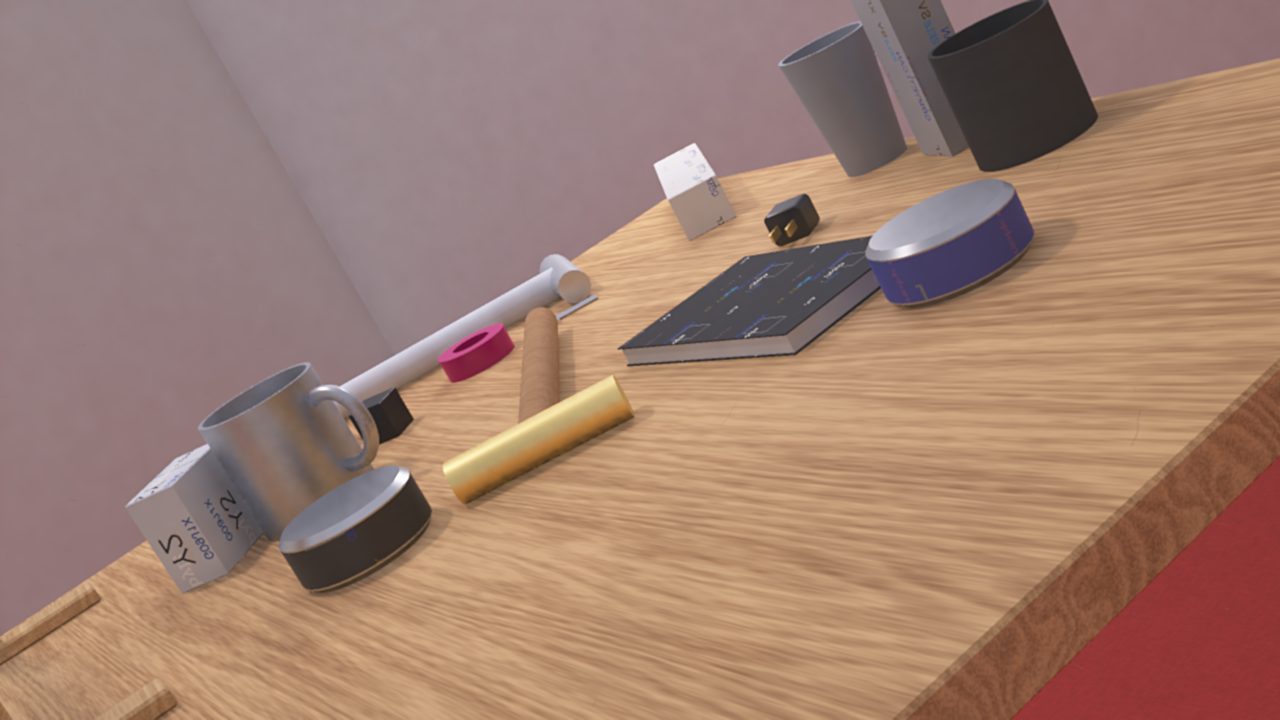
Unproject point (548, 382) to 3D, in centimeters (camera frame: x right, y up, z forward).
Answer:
(-5.7, -1.4, 96.5)

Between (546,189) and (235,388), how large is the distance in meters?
1.094

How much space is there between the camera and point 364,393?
1.256 meters

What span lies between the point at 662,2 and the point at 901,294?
366.7 cm

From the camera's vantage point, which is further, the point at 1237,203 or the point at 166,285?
the point at 166,285

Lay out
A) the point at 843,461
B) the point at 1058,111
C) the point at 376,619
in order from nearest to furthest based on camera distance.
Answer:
the point at 843,461 < the point at 376,619 < the point at 1058,111

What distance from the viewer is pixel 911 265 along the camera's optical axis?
2.607 feet

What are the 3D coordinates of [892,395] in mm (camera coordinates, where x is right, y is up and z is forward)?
(117, -16, 716)

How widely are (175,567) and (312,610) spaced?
0.203 meters

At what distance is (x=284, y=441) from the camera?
0.995 meters

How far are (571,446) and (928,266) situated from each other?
8.96 inches

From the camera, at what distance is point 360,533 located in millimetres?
849

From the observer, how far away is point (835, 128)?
3.737ft

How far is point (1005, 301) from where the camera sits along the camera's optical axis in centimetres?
75.6

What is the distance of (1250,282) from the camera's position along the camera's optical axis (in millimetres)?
634

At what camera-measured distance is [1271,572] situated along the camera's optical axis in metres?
2.048
